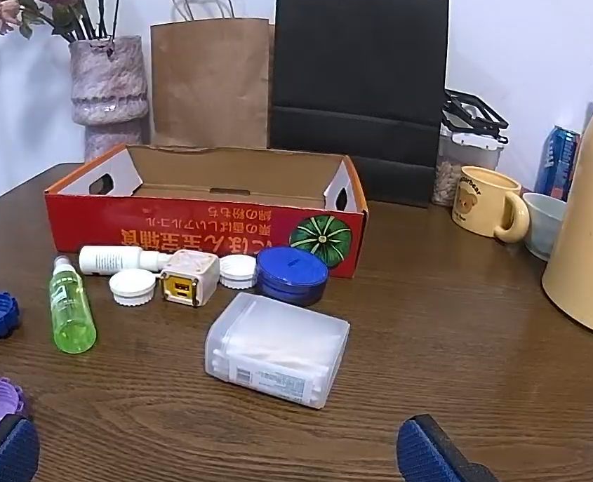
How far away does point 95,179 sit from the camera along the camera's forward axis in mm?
498

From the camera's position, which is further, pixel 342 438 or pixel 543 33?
pixel 543 33

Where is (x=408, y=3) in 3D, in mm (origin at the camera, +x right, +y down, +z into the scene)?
(172, -340, 540)

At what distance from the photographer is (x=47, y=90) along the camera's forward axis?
72.4 centimetres

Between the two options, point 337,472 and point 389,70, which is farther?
point 389,70

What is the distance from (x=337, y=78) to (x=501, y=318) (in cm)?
39.3

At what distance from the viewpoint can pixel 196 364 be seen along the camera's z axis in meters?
0.292

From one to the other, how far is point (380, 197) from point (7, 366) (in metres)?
0.547

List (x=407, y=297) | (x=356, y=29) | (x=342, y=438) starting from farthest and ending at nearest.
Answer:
(x=356, y=29), (x=407, y=297), (x=342, y=438)

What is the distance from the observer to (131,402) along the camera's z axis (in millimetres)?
251

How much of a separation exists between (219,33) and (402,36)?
0.281 m

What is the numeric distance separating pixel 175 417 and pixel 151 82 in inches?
24.08

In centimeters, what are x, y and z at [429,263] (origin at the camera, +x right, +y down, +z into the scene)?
(15.3, 2.3, 47.8)

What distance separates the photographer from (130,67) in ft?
2.027

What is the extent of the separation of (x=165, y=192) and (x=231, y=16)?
1.089 ft

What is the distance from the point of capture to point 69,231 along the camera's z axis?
410 mm

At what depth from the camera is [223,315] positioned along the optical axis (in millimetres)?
280

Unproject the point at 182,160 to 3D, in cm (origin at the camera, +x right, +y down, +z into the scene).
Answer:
(-16.3, -12.0, 60.5)

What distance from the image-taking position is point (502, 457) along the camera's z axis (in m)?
0.238

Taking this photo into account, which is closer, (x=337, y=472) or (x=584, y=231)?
(x=337, y=472)

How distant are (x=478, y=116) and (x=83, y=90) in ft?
2.072

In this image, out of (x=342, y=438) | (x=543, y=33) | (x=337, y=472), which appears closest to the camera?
(x=337, y=472)

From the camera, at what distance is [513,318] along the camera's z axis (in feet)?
1.289
